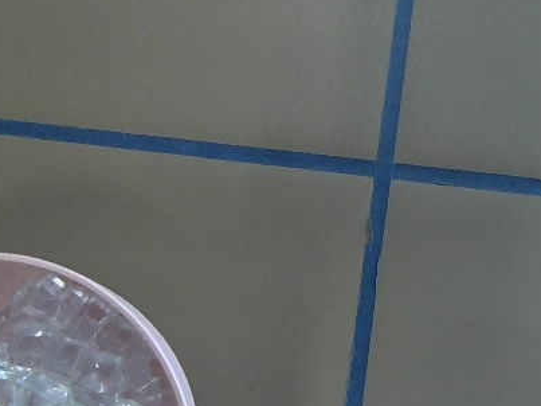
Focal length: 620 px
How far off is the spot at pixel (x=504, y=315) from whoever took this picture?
0.356 m
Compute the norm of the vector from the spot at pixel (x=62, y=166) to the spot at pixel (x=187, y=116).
0.086 m
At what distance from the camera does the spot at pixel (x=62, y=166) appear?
0.403 m
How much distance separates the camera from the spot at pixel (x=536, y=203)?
0.361 m
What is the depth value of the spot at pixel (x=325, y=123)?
0.383 m
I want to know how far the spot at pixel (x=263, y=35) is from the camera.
0.394 m
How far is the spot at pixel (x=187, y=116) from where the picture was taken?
0.396 m
